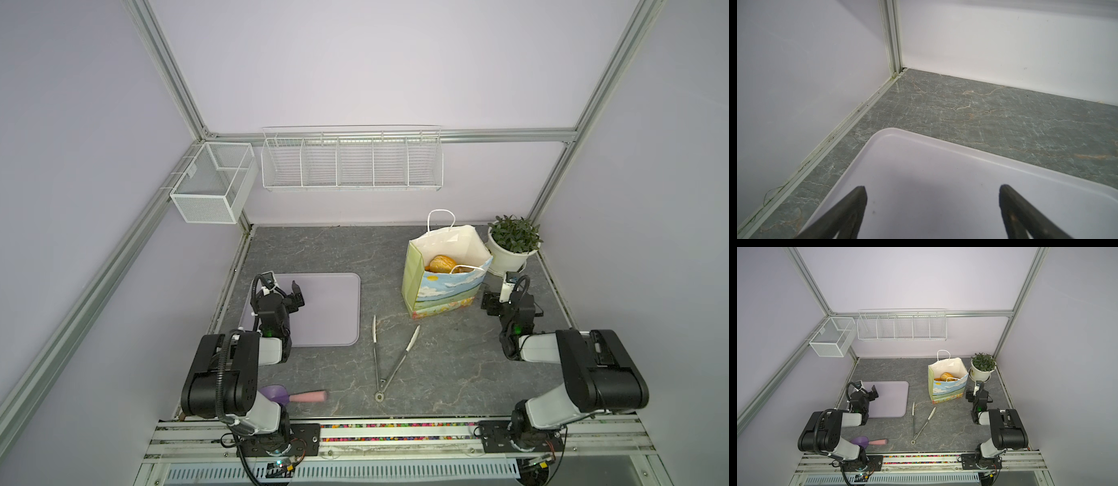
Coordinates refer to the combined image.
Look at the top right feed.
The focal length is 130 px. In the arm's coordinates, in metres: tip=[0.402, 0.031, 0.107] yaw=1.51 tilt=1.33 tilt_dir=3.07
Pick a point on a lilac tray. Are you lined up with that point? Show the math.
Lilac tray: at (943, 163)
Where the gripper would land, going straight down: (926, 229)
Error right in the image ~ 0.024 m
Error up in the image ~ 0.076 m
Image right, in the arm's axes = (cos(yaw), sin(yaw)) = (cos(1.51), sin(1.51)) = (0.061, 0.998)
Image up, in the arm's axes = (-sin(yaw), cos(yaw)) = (-0.998, 0.061)
Move = error right * image right + error up * image up = 0.024 * (0.061, 0.998) + 0.076 * (-0.998, 0.061) = (-0.074, 0.029) m
Target = tip + move = (0.402, 0.031) + (-0.074, 0.029) = (0.328, 0.060) m
Length of the move = sqrt((-0.074)**2 + 0.029**2) = 0.079 m
Lined up (within 0.02 m)? 0.079 >= 0.02, so no
